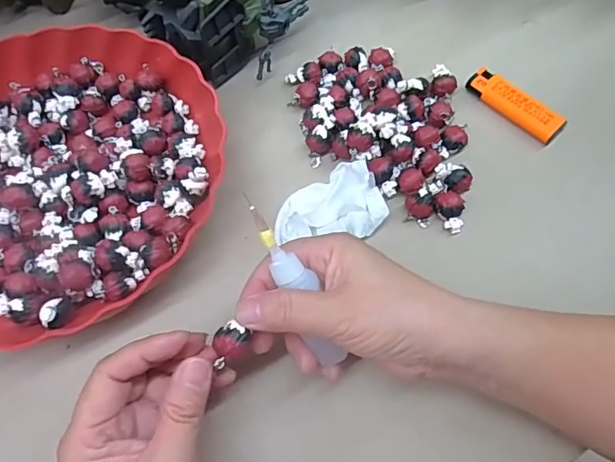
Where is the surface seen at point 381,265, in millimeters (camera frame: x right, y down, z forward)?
(40, 18, 270)

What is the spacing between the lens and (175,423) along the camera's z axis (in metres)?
0.24

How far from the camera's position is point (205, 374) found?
25.2cm

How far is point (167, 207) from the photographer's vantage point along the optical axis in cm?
36.4

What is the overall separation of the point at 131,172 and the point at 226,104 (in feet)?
0.32

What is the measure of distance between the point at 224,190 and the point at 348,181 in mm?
93

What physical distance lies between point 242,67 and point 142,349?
0.27 metres

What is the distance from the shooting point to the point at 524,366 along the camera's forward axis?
0.26 m

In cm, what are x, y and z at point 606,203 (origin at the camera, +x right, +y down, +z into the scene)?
(22.0, -2.0, 35.8)

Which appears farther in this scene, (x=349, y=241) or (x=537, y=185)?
(x=537, y=185)

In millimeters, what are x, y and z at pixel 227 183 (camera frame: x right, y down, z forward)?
(-59, -36, 374)

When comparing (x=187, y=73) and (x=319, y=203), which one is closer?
(x=319, y=203)

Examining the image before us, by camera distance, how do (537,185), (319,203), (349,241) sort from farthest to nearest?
1. (537,185)
2. (319,203)
3. (349,241)

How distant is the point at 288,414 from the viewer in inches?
11.93

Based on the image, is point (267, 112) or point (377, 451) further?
point (267, 112)

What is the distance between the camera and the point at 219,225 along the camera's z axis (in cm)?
36.4

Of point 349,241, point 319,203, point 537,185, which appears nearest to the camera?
point 349,241

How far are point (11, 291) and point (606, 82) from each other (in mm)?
468

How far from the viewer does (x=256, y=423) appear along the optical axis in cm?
30.0

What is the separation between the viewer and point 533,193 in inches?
14.59

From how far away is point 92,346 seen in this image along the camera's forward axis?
344 mm

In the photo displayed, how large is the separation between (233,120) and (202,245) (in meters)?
0.11

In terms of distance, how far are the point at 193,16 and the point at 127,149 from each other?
110 millimetres
